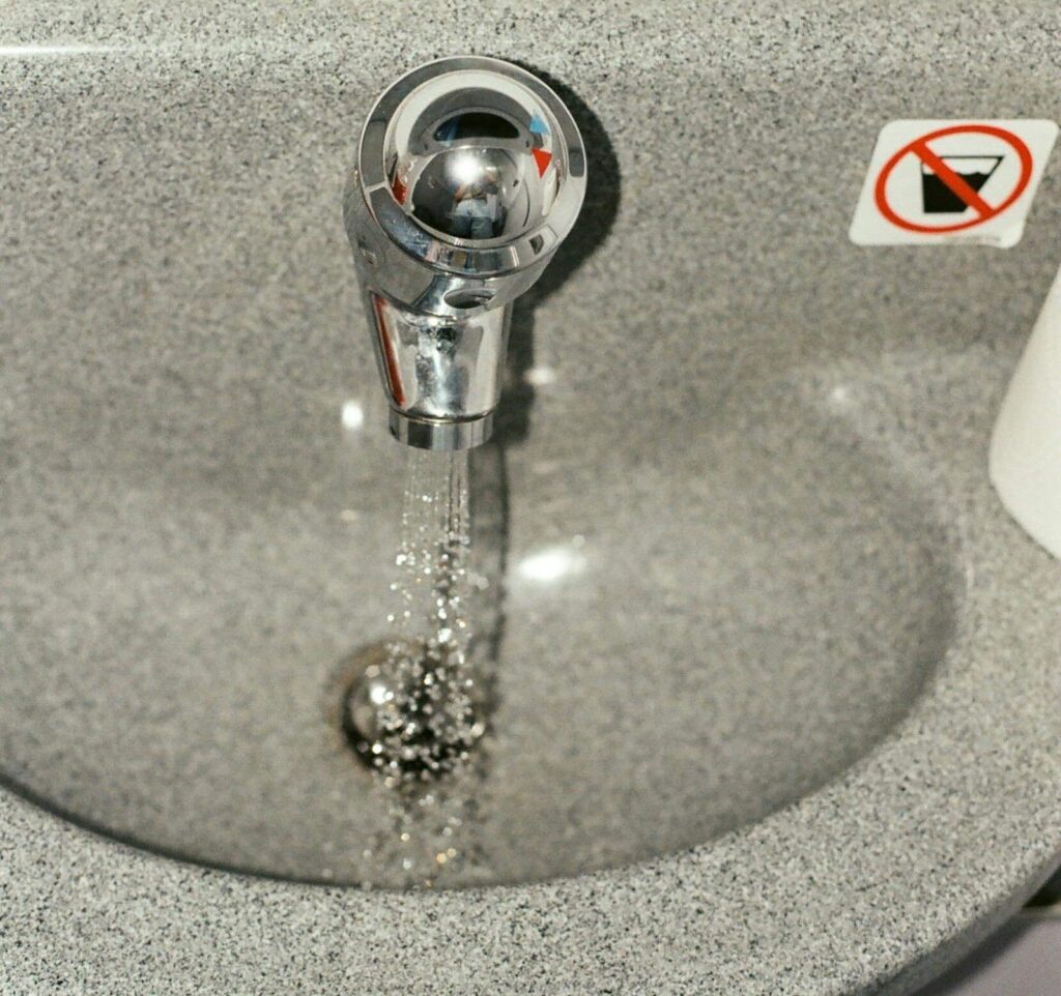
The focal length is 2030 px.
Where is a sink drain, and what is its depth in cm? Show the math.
Location: (410, 708)
Opposite edges: (352, 654), (466, 760)
Span in the image = sqrt((466 - 352)^2 + (760 - 654)^2) = 156 px
Physical span ≈ 4.6 cm
Distance = focal length * physical span / span in the image = 2030 * 4.6 / 156 = 59.9 cm
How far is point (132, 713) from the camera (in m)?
0.581
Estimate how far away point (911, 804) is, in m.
0.503
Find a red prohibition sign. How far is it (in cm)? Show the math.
Location: (953, 177)
Opposite edges: (873, 197), (1030, 159)
Span in the image = sqrt((1030 - 873)^2 + (197 - 159)^2) = 162 px
Physical span ≈ 4.4 cm
Distance = focal length * physical span / span in the image = 2030 * 4.4 / 162 = 55.1 cm
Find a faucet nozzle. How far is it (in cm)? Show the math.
Location: (457, 234)
Opposite edges: (423, 447), (483, 59)
Span in the image = sqrt((483 - 423)^2 + (447 - 59)^2) = 393 px
Physical span ≈ 9.2 cm
Distance = focal length * physical span / span in the image = 2030 * 9.2 / 393 = 47.5 cm
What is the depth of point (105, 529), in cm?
60.2
